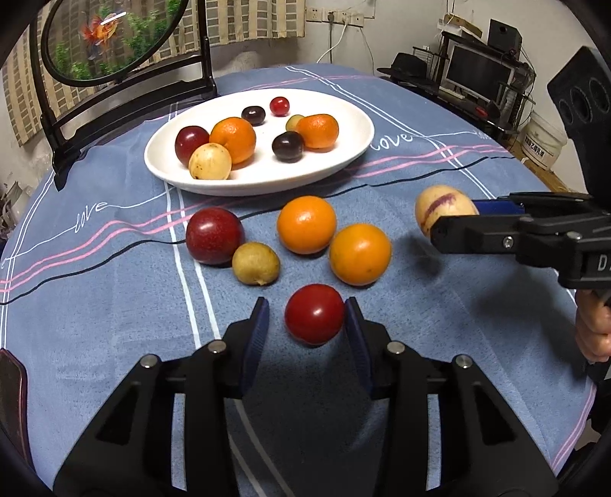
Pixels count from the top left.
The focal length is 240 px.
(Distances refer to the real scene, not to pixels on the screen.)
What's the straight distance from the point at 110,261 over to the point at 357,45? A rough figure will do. Just about 1395 millimetres.
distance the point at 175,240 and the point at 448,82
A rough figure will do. ~1671 millimetres
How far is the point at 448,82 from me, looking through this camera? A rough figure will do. Approximately 1021 millimetres.
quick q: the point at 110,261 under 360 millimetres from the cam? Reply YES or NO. YES.
